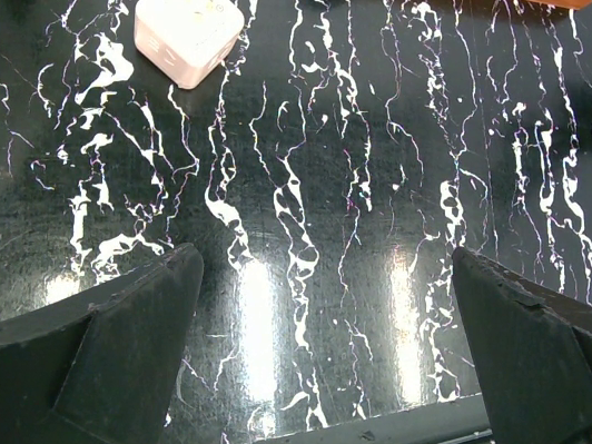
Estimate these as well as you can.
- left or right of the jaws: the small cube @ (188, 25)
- left
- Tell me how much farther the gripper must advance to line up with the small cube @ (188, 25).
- 8 in
